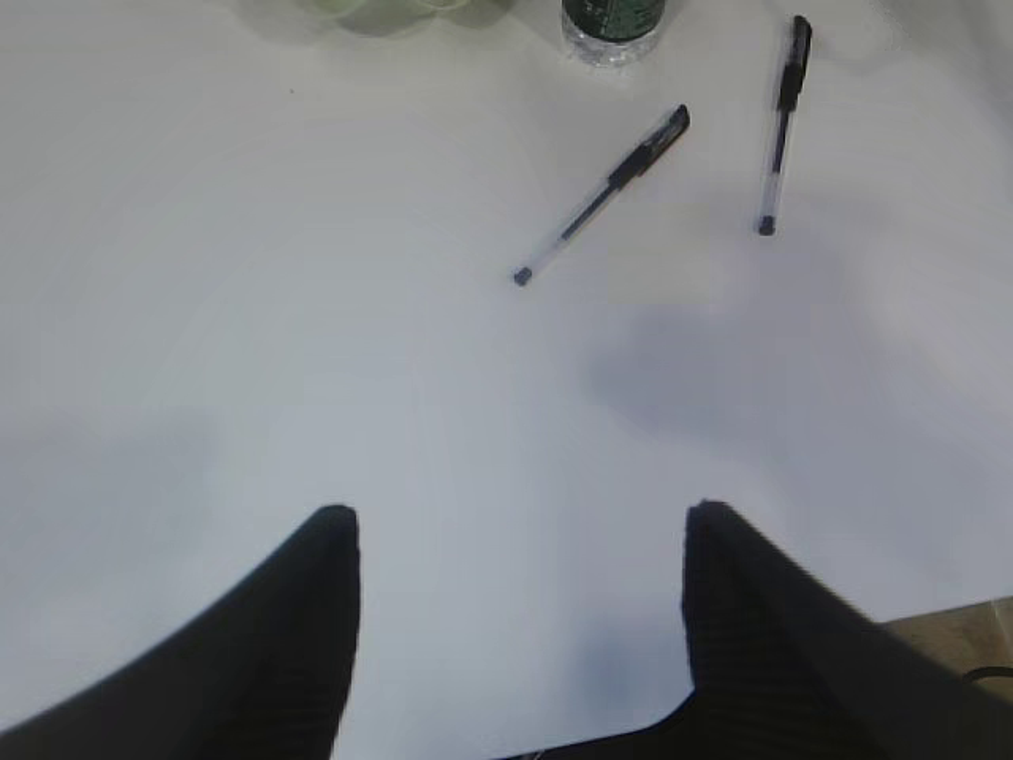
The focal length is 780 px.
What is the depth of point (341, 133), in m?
0.46
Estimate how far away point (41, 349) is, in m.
0.41
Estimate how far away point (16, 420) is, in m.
0.40
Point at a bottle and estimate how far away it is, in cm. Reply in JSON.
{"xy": [610, 32], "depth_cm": 44.5}
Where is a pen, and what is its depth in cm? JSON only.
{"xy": [652, 149], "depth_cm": 45.6}
